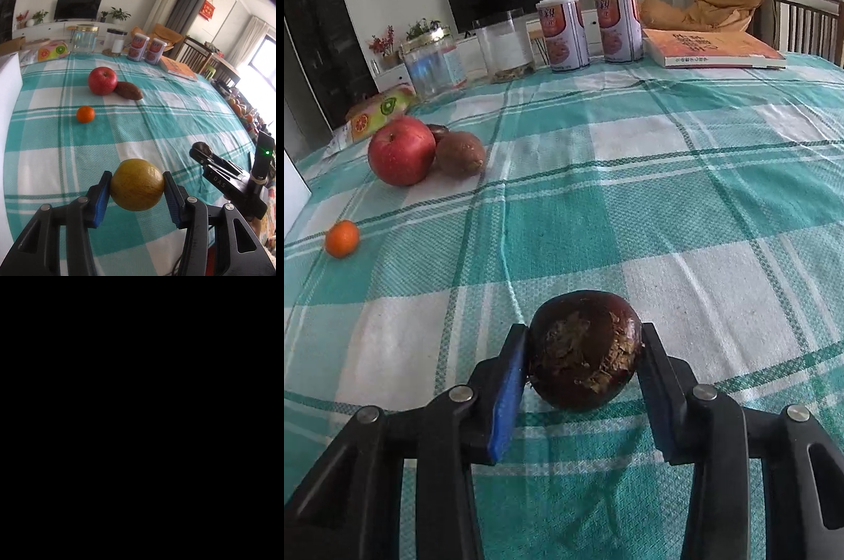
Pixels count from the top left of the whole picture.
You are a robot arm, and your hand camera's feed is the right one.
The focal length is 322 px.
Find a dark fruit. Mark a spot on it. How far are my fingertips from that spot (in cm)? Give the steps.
Where the fingertips would meet: at (583, 339), depth ≈ 12.9 cm
Dark fruit: at (584, 348), depth ≈ 9.3 cm
Ahead = object depth − fingertip depth = 9.3 − 12.9 = -3.6 cm
Right of the fingertips ≈ 0.0 cm
Down from the fingertips ≈ -0.7 cm
Total distance = √(ahead² + right² + down²) = √((-3.6)² + 0.0² + (-0.7)²) = 3.7 cm
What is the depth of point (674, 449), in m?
0.063
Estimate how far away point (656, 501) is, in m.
0.090
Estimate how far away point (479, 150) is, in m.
0.239
